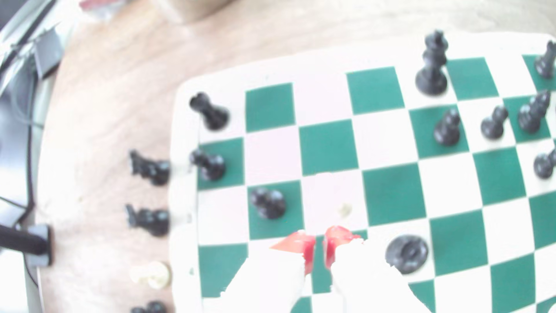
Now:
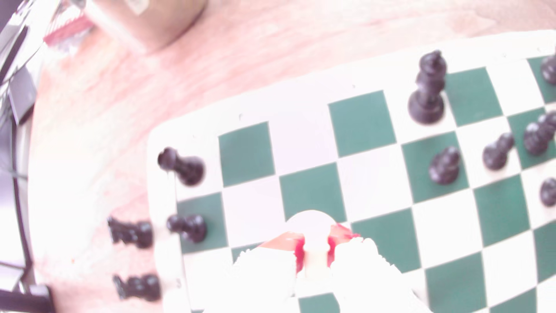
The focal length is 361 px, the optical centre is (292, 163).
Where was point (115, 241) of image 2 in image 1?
[134, 172]
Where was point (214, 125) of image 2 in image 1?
[242, 82]
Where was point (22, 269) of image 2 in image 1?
[24, 208]
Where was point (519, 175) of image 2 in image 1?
[514, 147]
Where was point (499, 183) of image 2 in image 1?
[496, 151]
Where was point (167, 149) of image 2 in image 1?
[200, 94]
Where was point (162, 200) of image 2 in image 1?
[184, 142]
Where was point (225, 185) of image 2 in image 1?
[248, 132]
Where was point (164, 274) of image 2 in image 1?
[176, 209]
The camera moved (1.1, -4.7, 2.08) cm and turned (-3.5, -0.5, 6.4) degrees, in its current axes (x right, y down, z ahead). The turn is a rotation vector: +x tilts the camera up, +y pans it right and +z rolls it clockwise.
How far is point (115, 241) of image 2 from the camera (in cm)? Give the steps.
Same point in image 1: (134, 172)
Lens distortion: too large to triangulate
Estimated depth ≈ 20.4 cm
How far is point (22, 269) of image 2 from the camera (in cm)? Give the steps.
Same point in image 1: (24, 208)
Lens distortion: too large to triangulate
Estimated depth ≈ 25.2 cm
